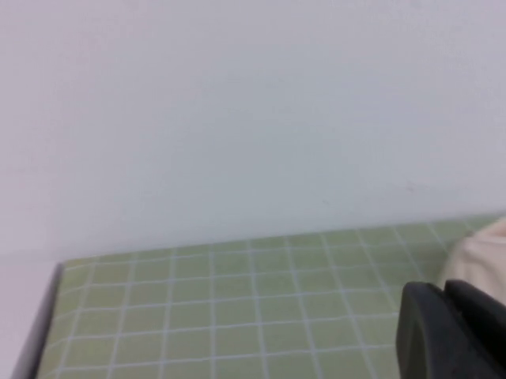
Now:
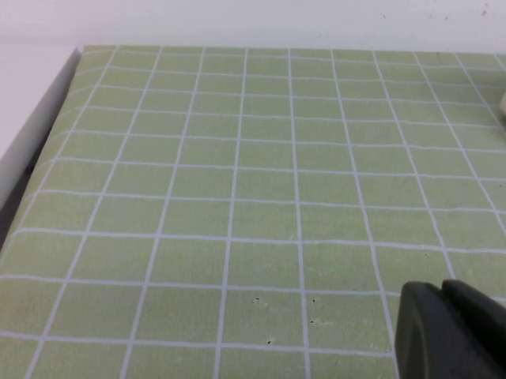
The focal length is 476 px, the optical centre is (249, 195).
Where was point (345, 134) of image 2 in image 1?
[306, 337]
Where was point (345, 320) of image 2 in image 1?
out of view
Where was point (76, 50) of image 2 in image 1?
[57, 266]
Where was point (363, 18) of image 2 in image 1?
[310, 207]
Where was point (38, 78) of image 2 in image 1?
[24, 308]
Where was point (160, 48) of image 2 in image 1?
[135, 255]
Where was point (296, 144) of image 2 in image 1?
[264, 356]
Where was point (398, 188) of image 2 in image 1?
out of view
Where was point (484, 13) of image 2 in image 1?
[413, 191]
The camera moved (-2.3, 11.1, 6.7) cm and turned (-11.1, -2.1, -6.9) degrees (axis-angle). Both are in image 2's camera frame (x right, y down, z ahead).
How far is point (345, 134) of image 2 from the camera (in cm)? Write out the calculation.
Same point in image 1: (306, 337)
Lens distortion: small
Corrected for the turn = (306, 337) rotated by (11.1, 2.1, 6.9) degrees = (310, 248)
Shift in y = 248 - 134 = 114 px
Pixels from centre = 248 - 195 = 53 px
Depth = (focal length * move down - pixels from centre * move ahead) / shift = (476 * 11.1 - 53 * 6.7) / 114 = (5283.6 - 355.1) / 114 = 4928.5 / 114 = 43.2 cm
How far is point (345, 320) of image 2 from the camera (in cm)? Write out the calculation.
Same point in image 1: out of view, so can't triangulate
Depth by eye ~ 28.5 cm
